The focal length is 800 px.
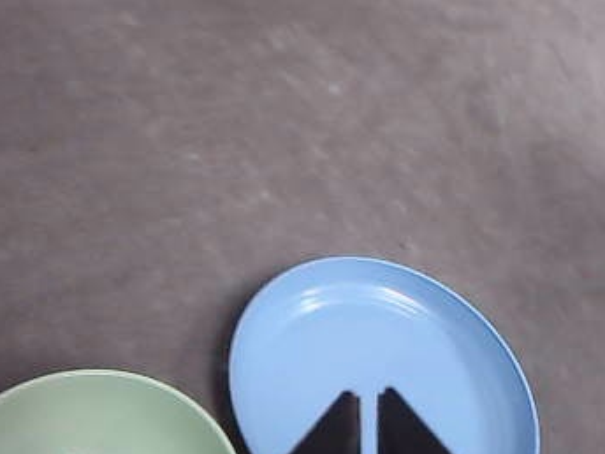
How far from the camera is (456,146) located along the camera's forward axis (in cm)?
70.8

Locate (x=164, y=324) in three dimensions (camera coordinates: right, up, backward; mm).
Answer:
(-83, -59, -491)

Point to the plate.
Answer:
(384,331)

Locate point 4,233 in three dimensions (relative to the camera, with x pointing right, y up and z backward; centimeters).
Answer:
(-17.8, -0.4, -49.8)

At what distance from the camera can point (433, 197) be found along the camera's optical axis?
2.131ft

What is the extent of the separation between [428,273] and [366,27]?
1.014ft

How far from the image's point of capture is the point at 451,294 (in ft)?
1.80

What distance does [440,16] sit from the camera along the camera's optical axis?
33.66 inches

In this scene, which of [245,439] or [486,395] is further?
[486,395]

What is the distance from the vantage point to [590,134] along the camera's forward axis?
798 mm

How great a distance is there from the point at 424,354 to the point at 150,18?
367 mm

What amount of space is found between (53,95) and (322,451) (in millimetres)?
533

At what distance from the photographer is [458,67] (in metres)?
0.80

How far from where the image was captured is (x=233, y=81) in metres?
0.66

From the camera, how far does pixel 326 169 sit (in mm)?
629

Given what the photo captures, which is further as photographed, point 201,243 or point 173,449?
point 201,243

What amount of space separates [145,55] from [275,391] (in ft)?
1.02

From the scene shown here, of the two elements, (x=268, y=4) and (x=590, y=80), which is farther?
(x=590, y=80)
